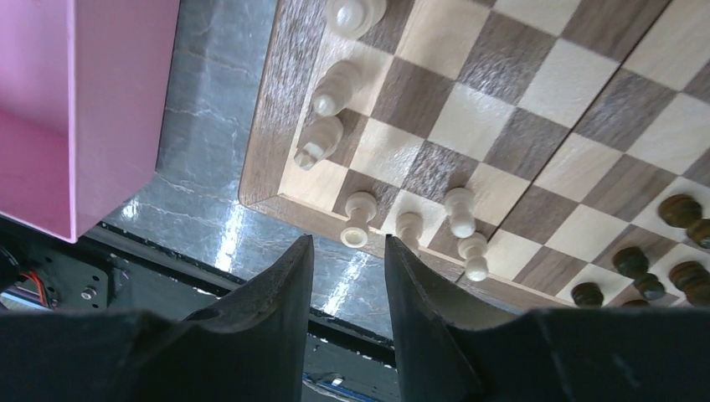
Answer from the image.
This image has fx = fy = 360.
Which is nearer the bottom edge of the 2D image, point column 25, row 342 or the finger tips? Point column 25, row 342 is closer to the bottom edge than the finger tips.
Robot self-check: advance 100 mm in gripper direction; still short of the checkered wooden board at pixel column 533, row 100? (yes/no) no
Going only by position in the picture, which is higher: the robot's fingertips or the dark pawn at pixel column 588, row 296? The robot's fingertips are higher in the picture.
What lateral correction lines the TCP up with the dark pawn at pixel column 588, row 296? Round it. 14 cm right to line up with the dark pawn at pixel column 588, row 296.
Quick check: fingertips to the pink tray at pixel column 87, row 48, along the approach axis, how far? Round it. 5 cm in the pointing direction.
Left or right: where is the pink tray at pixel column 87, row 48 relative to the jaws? Easy: left.
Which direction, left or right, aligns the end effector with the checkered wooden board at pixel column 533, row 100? That's right.
